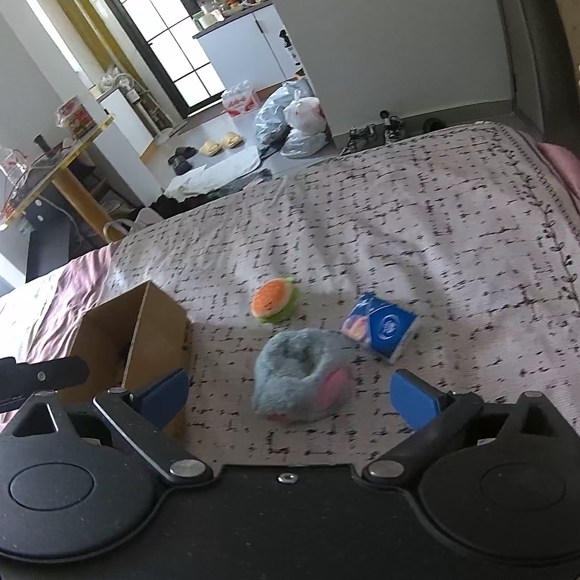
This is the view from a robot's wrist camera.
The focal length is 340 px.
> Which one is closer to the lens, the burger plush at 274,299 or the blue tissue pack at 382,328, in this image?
the blue tissue pack
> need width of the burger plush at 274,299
~6.0cm
